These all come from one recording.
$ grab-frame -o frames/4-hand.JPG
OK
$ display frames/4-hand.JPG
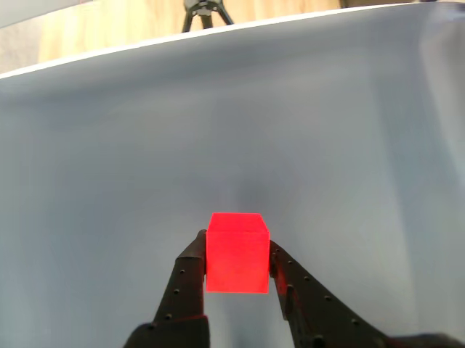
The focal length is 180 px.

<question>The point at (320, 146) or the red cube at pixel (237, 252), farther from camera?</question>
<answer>the point at (320, 146)</answer>
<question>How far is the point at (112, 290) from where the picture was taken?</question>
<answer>approximately 8.7 inches</answer>
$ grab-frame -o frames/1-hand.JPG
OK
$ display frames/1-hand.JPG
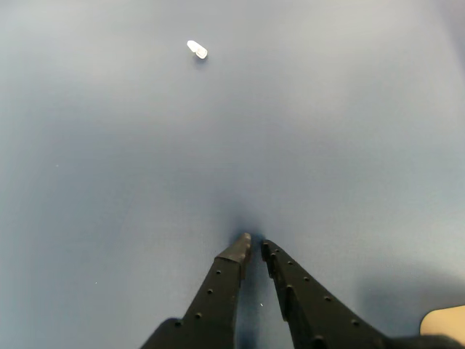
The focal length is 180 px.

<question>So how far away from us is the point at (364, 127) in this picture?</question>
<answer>approximately 4.6 inches</answer>
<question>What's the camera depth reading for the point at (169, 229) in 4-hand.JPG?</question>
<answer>approximately 8.4 inches</answer>
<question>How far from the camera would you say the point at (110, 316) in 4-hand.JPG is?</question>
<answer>approximately 8.8 inches</answer>
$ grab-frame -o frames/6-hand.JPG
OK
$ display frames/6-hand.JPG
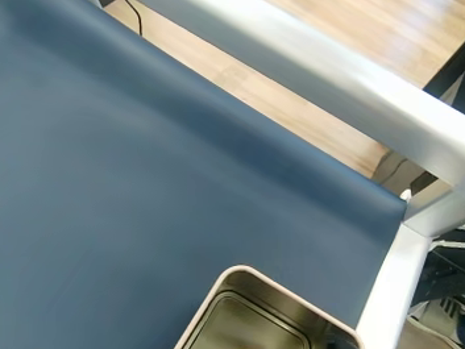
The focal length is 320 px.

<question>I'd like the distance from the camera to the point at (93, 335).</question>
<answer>approximately 7.9 inches</answer>
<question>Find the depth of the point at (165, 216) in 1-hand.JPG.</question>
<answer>approximately 4.8 inches</answer>
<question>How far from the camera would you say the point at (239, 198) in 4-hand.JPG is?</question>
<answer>approximately 8.2 inches</answer>
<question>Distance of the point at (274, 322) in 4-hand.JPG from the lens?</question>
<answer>approximately 7.8 inches</answer>
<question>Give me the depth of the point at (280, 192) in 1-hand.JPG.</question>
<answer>approximately 4.7 inches</answer>
